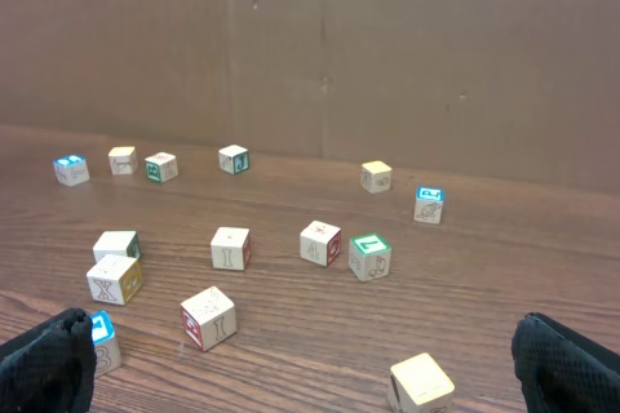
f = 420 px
which direction should the robot hand go, and how much, to face the pale yellow cube straight on
Shift 66 millimetres right and 150 millimetres down.
gripper pushed 200 millimetres where it points... still short of the pale yellow cube?
No.
